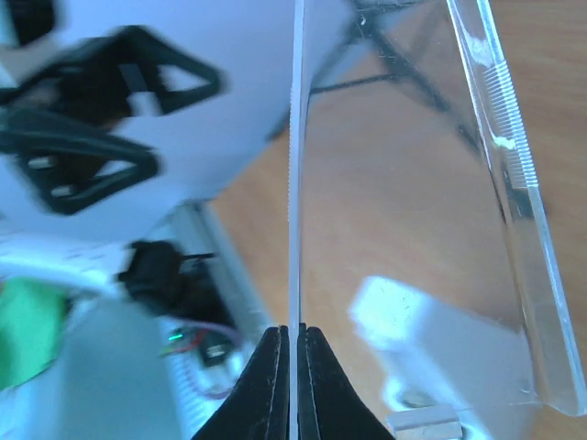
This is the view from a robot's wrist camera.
The spot at (x=212, y=19) appears at a camera distance of 63.7 cm.
The spot at (x=502, y=418) has a depth from the camera of 29.2 cm.
The spot at (x=241, y=251) is at a depth of 59.7 cm.
The photo places the spot at (x=138, y=221) at a depth of 76.4 cm.
The straight-line distance between the spot at (x=212, y=19) and the spot at (x=241, y=251) is 41.5 cm.
